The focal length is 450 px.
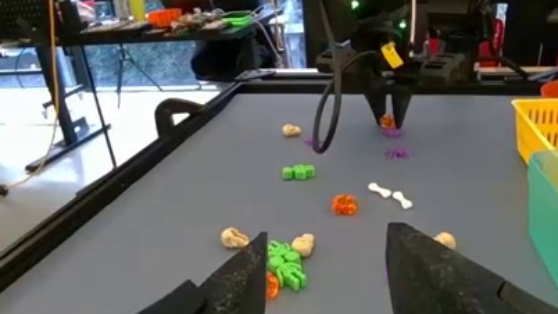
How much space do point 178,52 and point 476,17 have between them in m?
3.332

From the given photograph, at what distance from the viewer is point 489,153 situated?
0.508m

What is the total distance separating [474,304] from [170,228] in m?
0.379

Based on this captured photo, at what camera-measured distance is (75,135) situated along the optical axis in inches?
120.76

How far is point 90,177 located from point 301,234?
8.091ft

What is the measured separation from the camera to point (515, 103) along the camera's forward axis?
1.590ft

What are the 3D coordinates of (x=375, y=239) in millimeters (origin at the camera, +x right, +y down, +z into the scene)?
(81, 70, 379)

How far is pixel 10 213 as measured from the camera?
2291mm

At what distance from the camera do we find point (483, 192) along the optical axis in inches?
17.08

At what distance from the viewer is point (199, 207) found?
45.0 cm

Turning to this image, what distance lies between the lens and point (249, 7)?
251.7 cm

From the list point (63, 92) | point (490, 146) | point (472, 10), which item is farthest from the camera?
point (63, 92)

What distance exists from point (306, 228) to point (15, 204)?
7.995 ft

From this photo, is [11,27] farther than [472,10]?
Yes

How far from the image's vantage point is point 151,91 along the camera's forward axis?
407.4 cm

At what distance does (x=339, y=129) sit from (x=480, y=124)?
183 mm

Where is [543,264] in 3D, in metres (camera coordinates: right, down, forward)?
(0.198, 0.081, 0.332)

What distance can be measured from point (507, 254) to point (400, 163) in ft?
0.584

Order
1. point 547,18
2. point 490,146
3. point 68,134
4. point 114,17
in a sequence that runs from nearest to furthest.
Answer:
point 490,146 < point 547,18 < point 114,17 < point 68,134

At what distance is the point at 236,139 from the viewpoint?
60.8 centimetres

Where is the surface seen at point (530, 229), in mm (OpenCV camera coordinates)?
(203, 59, 359)

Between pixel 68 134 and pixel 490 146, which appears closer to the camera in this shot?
pixel 490 146

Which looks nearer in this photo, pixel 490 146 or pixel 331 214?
pixel 331 214
